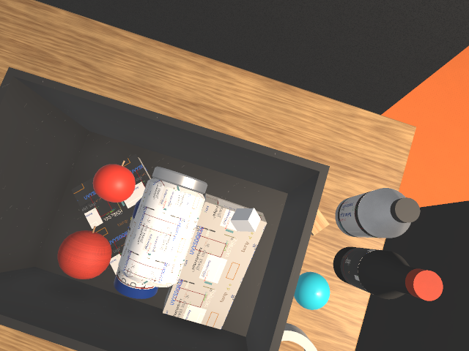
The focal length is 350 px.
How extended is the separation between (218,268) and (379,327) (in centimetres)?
94.1

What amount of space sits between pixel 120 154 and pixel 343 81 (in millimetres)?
512

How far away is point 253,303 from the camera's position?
1.867 ft

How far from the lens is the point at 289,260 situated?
400 mm

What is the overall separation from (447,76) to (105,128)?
151.2 centimetres

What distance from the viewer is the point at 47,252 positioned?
579 millimetres

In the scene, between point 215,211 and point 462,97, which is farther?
point 462,97

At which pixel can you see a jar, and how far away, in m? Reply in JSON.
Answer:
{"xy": [163, 228], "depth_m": 0.398}

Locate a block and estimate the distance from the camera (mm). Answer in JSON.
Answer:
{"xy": [245, 219], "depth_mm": 448}

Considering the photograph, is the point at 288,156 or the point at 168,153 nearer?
the point at 288,156

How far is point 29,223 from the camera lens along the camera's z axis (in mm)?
522

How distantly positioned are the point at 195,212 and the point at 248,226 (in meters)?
0.077

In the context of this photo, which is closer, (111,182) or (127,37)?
(111,182)

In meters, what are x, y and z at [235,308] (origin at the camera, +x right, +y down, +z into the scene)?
(0.002, 0.215, 0.568)

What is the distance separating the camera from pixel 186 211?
40.8 cm

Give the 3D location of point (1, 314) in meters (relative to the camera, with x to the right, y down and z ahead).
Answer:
(-0.237, 0.142, 0.358)

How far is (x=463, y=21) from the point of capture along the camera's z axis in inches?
20.35

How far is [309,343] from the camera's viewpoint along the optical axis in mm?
518

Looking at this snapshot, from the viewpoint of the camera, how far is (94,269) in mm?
495
